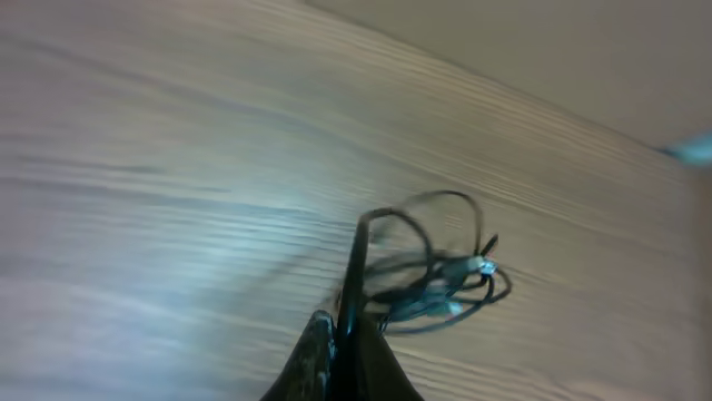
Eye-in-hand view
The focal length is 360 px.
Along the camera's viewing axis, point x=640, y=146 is 567 millimeters out.
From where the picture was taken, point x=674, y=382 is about 486 millimeters away.
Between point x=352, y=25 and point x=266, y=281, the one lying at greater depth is point x=352, y=25.
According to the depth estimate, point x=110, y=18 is 373 millimeters from the camera.
